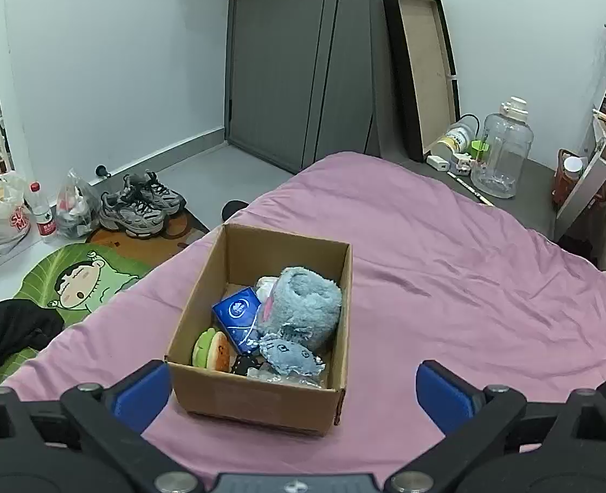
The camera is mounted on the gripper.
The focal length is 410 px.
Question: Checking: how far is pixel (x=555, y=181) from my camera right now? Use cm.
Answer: roughly 90.6 cm

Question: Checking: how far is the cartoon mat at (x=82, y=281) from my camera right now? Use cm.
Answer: roughly 107.2 cm

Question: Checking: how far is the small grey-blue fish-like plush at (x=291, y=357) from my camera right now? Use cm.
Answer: roughly 35.6 cm

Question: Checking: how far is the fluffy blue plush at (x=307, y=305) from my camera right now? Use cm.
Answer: roughly 39.6 cm

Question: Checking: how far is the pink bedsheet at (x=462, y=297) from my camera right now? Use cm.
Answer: roughly 52.7 cm

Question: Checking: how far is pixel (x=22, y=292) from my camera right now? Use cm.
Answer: roughly 100.3 cm

